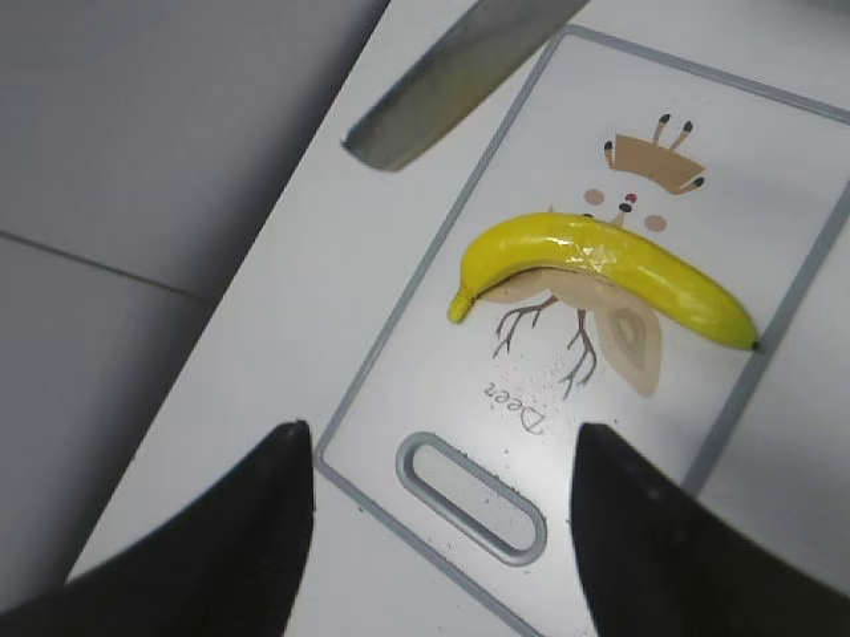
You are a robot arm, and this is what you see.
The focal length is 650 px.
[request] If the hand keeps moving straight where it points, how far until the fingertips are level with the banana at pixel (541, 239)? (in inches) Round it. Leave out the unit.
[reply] 11
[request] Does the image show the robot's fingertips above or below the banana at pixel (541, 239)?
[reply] below
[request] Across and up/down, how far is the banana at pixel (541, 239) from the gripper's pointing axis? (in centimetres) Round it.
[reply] right: 7 / down: 4
